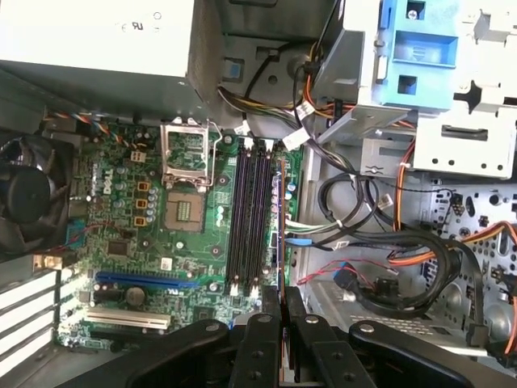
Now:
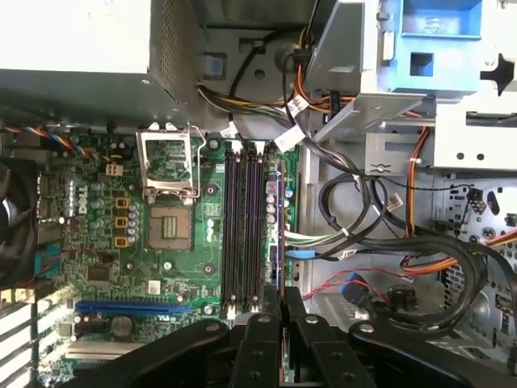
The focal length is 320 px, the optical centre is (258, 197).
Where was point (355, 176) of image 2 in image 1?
[351, 176]
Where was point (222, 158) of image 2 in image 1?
[235, 153]
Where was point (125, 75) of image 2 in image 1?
[166, 77]
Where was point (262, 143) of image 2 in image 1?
[271, 141]
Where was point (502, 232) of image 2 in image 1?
[476, 231]
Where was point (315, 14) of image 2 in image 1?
[325, 32]
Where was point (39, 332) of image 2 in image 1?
[62, 297]
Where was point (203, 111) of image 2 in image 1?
[220, 110]
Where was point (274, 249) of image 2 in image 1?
[275, 236]
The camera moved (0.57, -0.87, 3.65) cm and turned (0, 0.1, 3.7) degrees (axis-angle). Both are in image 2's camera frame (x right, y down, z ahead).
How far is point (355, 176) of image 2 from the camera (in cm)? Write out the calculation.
Same point in image 1: (351, 176)
Lens distortion: small
With the camera's turn undone = (351, 176) rotated by (0, -0.1, -3.7) degrees = (349, 170)
Disparity in x = 349 - 355 = -6 px, too small to triangulate
Depth by eye ≈ 27.2 cm
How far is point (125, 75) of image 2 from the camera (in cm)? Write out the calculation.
Same point in image 1: (166, 77)
Lens distortion: small
With the camera's turn undone = (166, 77) rotated by (0, -0.1, -3.7) degrees = (158, 83)
Disparity in x = 158 - 125 = 33 px
Pixels from centre = 158 - 258 = -100 px
Depth = (focal length * move right - pixels from centre * move ahead) / disparity = (320 * 0.57 - (-100) * 3.65) / 33 = (182.4 - (-365)) / 33 = 547.4 / 33 = 16.6 cm
